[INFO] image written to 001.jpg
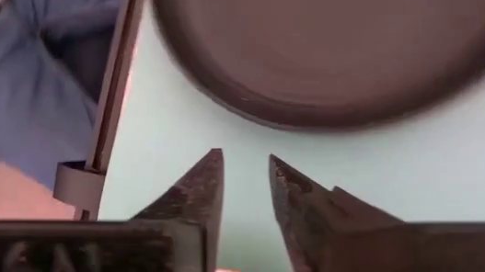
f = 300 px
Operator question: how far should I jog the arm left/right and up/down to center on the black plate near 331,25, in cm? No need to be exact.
6 cm to the right, 4 cm up
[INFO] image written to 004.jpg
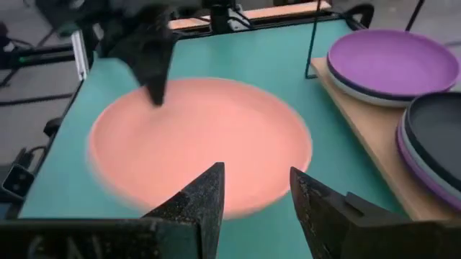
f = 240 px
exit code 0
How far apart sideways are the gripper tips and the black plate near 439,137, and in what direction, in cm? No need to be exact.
24 cm to the right
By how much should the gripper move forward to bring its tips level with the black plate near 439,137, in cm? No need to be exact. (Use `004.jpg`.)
16 cm
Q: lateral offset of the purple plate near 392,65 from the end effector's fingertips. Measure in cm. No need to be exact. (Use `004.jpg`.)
26 cm to the right
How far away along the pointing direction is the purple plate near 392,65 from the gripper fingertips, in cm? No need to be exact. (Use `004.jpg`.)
31 cm
